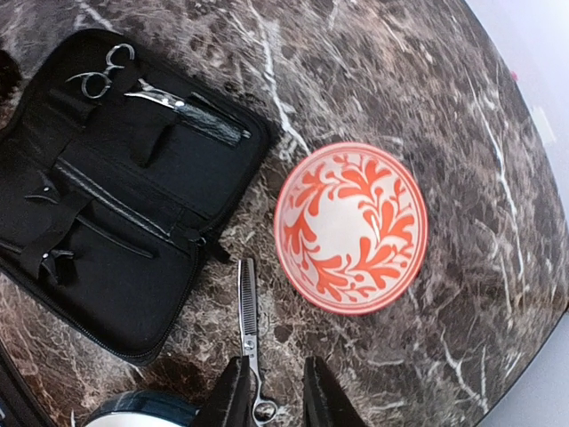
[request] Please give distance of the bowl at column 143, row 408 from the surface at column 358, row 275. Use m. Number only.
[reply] 0.184
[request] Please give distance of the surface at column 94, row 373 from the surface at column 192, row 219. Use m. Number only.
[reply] 0.161
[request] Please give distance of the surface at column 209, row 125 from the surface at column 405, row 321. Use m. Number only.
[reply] 0.249
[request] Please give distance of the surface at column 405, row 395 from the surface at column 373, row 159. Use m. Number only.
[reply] 0.243
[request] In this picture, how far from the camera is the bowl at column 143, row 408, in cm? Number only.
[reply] 15.9
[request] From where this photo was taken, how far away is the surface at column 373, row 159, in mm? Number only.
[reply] 207
